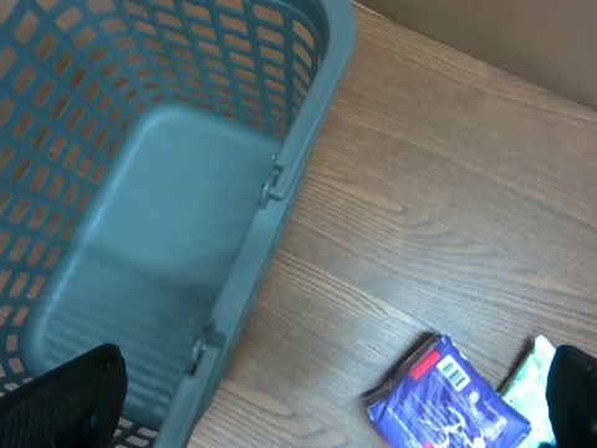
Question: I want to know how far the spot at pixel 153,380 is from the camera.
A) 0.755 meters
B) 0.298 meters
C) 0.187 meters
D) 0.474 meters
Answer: D

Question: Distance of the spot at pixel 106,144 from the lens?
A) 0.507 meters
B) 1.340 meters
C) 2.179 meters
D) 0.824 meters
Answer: A

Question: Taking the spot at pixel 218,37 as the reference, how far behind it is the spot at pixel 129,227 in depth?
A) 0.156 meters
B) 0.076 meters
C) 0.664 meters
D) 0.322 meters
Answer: A

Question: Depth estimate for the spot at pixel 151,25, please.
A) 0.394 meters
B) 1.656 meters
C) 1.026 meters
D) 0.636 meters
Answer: A

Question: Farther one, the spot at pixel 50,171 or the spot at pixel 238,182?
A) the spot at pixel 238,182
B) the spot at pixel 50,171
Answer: A

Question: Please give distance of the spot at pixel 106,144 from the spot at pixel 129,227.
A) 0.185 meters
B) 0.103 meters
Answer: B

